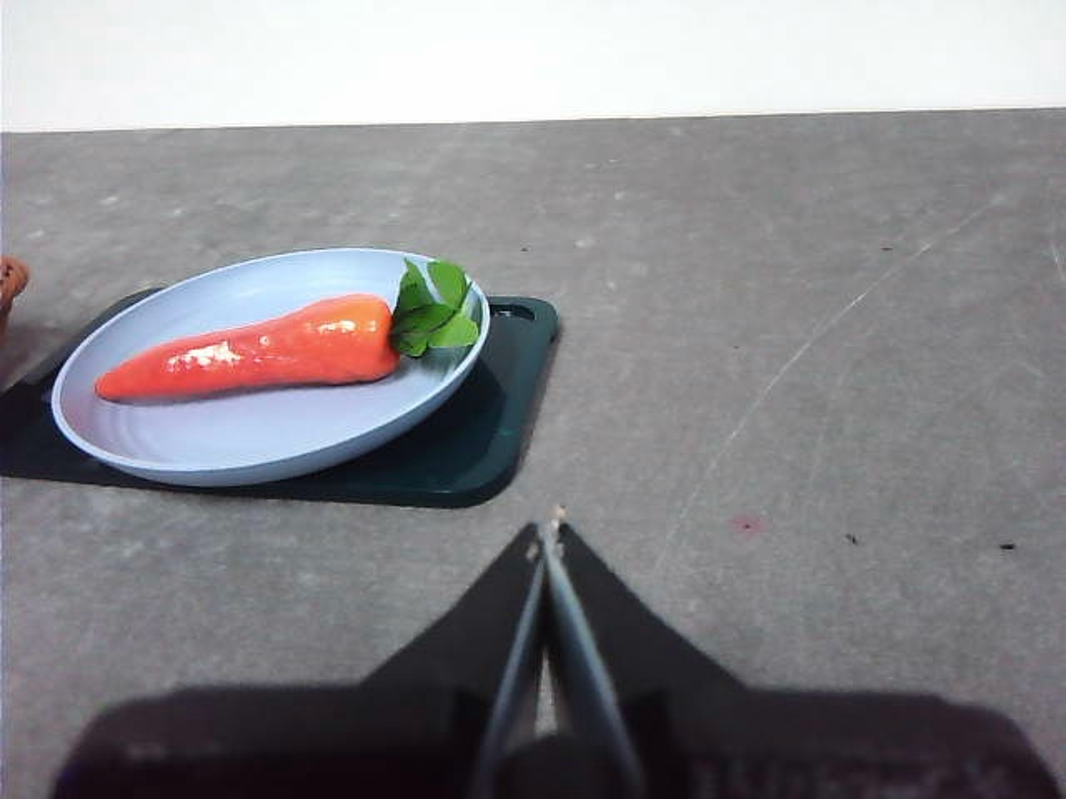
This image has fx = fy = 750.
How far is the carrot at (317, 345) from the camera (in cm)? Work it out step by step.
Physical size ≈ 14.9 cm
Edges: (156, 399), (464, 297)
Apparent size = √((464 − 156)² + (399 − 297)²) = 324 px
Distance from the camera = focal length × physical size ÷ apparent size = 750 × 14.9 ÷ 324 = 34.5 cm
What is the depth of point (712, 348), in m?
0.38
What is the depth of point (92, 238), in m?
0.56
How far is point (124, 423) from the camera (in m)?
0.34
